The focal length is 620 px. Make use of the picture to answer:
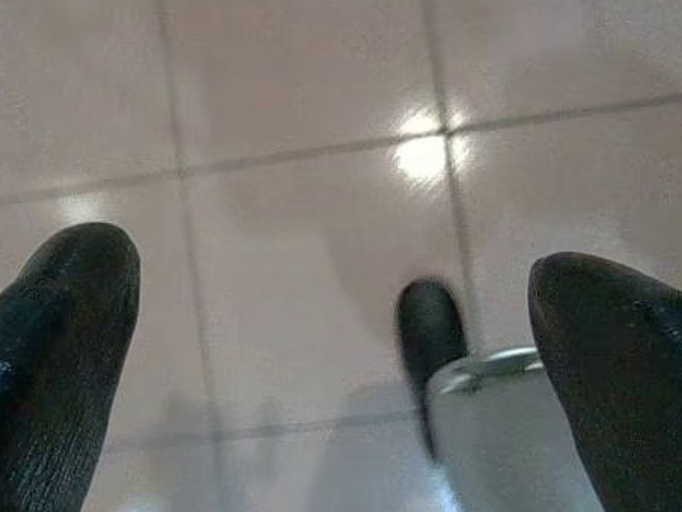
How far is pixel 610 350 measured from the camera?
3.19 inches

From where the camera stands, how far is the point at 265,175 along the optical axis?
66.5cm

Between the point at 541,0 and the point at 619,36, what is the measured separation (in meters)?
0.088

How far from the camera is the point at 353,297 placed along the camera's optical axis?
0.660 metres

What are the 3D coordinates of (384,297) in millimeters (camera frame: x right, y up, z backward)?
(45, -43, -659)

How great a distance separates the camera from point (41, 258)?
0.089m

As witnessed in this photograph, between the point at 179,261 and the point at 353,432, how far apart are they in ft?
0.859

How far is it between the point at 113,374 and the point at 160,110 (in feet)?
2.067

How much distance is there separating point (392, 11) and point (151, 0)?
27.2cm

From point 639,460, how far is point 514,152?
1.990 ft

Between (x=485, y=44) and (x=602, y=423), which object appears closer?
(x=602, y=423)

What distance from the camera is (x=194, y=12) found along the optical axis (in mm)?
672

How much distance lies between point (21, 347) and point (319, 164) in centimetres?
61.0

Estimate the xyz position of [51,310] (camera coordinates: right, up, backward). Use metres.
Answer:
(-0.033, -0.006, -0.069)

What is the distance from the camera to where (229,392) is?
0.670 m

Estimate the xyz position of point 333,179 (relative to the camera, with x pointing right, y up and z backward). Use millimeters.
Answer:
(-9, 82, -660)

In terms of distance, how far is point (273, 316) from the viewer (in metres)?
0.665

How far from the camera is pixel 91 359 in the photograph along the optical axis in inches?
3.04

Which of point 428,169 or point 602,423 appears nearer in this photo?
point 602,423

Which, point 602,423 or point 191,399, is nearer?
point 602,423

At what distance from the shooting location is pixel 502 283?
25.69 inches
